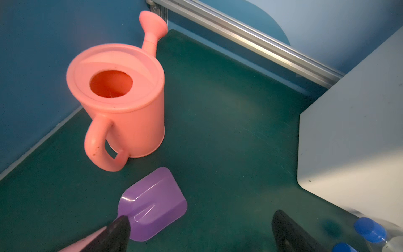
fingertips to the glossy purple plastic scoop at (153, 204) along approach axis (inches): 2.9
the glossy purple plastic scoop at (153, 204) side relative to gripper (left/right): left
